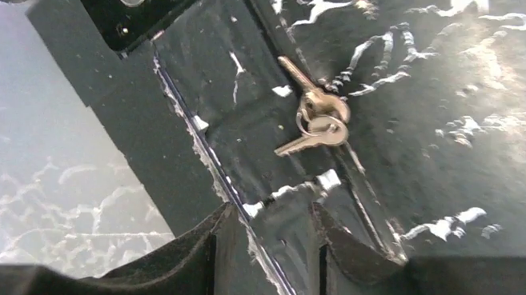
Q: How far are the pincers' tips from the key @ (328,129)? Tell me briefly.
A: It measures 7.0 cm.
